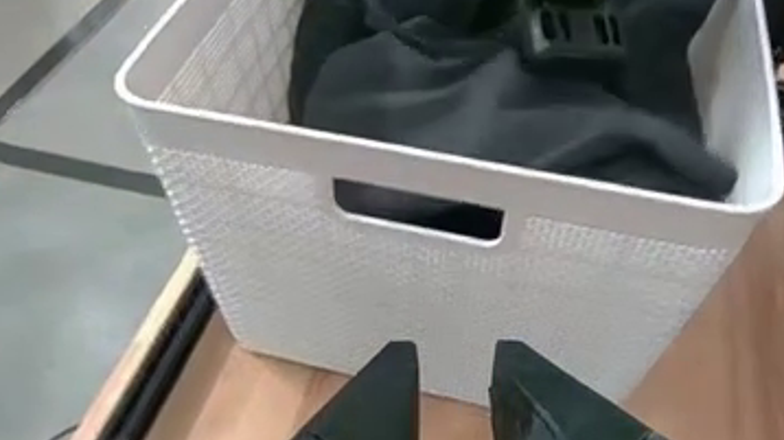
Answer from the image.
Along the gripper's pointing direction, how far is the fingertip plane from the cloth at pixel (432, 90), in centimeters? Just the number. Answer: 34.9
